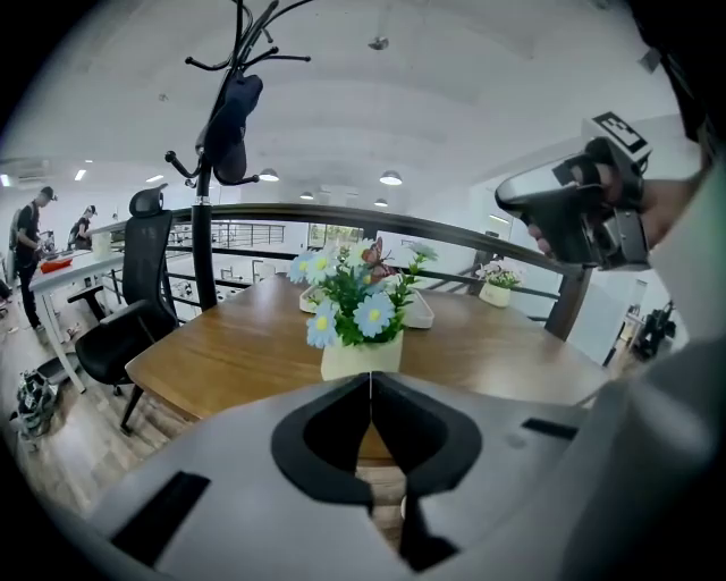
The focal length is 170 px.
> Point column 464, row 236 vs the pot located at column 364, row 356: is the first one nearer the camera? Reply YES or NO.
NO
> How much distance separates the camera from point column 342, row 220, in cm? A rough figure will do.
~69cm
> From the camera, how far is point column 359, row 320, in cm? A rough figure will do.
~15cm
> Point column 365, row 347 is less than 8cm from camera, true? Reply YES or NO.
NO
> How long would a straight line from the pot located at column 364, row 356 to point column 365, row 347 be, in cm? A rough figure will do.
~1cm
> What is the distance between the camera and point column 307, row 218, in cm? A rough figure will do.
~69cm
